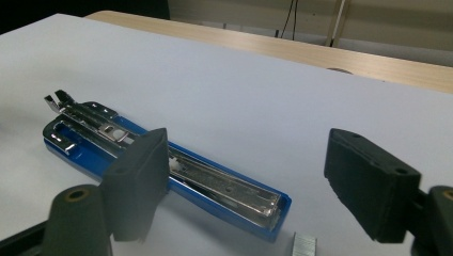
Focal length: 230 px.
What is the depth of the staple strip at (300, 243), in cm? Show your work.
Real span ≈ 1.3 cm
Endpoints: (291, 243), (315, 245)
Span in pixels = √((315 − 291)² + (245 − 243)²) = 24 px
Depth = focal length × real span / span in pixels = 230 × 1.3 / 24 = 12.5 cm
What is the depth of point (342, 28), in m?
1.23
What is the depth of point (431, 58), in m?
1.15
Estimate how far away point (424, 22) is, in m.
1.07
